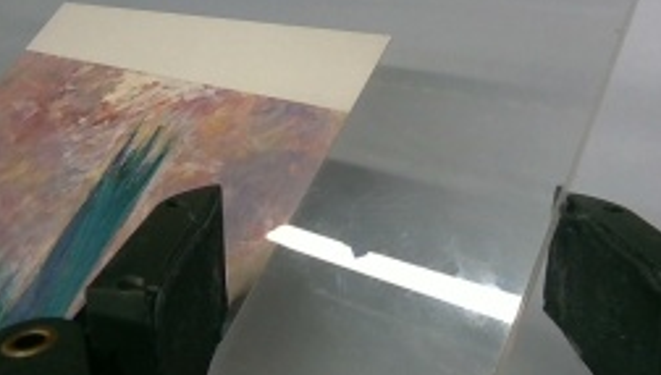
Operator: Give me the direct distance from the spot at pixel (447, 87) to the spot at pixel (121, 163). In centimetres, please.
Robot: 9.6 cm
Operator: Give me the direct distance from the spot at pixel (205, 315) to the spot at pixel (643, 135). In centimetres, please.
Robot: 11.6 cm
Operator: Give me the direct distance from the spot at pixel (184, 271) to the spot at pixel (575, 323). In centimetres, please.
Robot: 6.2 cm
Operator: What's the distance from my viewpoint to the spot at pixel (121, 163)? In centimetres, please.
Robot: 15.6 cm
